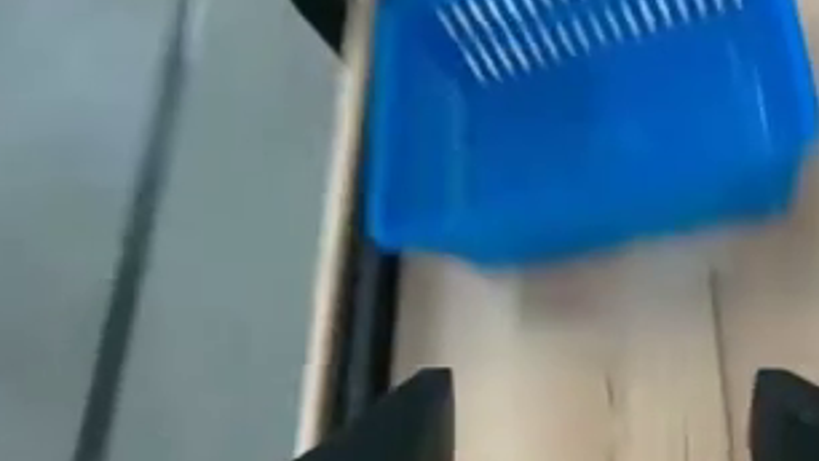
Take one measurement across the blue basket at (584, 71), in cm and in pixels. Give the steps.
Physical size ≈ 15.4 cm
Edges: (367, 135), (800, 34)
Size in the image = √((800 − 367)² + (135 − 34)²) = 445 px
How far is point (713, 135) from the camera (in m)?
0.328
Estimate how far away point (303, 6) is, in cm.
44.1
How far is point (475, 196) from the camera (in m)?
0.357
